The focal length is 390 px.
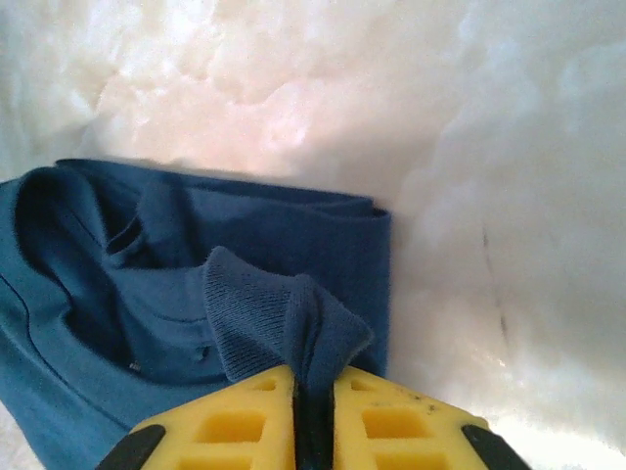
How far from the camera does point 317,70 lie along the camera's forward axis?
5.01 inches

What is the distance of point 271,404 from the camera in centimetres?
7.0

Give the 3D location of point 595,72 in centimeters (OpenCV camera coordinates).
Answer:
(6.4, -3.8, 8.7)

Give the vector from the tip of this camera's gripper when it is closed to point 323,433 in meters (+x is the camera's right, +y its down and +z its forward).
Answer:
(0.001, 0.004, -0.016)

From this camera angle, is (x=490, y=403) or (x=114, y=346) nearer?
(x=490, y=403)

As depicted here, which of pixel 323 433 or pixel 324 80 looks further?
pixel 324 80

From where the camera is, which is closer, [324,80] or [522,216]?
[522,216]

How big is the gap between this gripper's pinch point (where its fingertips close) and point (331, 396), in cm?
1.6

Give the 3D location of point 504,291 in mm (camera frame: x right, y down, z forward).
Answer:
(52, 14, 104)

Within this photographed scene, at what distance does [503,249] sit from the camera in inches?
4.04

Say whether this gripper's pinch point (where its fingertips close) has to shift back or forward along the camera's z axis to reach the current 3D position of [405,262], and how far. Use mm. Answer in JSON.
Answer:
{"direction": "forward", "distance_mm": 26}

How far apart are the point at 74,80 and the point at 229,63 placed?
126 mm

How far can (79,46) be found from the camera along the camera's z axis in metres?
0.209

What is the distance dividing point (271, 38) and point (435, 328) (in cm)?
11.3

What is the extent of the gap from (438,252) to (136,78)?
163mm

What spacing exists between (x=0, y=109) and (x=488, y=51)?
33.7 cm

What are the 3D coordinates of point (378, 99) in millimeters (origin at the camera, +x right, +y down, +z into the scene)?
(20, -43, 117)

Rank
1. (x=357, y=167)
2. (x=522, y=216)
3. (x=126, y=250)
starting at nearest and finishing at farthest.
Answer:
(x=522, y=216)
(x=357, y=167)
(x=126, y=250)

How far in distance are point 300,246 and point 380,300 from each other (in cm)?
3.2

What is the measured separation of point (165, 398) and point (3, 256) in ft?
0.340

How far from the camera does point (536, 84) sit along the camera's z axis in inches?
3.67

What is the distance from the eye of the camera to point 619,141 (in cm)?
8.6

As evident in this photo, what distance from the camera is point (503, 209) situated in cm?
10.1

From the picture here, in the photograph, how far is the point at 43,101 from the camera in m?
0.242

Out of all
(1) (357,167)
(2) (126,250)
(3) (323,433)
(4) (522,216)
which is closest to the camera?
(3) (323,433)

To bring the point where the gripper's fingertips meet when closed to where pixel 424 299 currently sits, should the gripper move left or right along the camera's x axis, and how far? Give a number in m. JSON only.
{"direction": "right", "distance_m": 0.033}

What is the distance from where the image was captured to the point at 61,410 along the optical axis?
0.187 m
